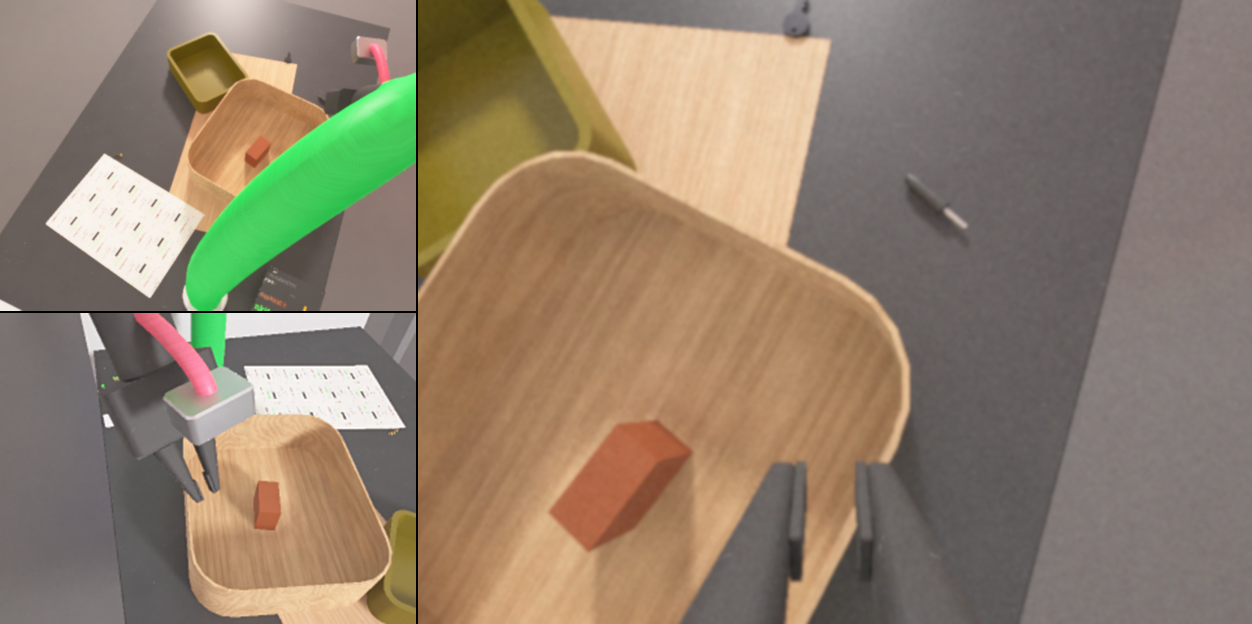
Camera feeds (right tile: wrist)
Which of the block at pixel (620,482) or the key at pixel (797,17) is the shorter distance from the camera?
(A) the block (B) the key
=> A
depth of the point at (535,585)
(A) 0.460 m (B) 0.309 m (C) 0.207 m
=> B
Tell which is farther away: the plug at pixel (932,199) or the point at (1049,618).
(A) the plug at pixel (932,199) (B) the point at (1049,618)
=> B
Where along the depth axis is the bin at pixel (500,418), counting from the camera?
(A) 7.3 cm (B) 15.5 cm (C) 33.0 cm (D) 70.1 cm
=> C
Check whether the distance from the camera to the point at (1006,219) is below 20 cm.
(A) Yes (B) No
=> B
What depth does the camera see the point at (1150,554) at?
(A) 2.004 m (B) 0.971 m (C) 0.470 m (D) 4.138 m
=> B
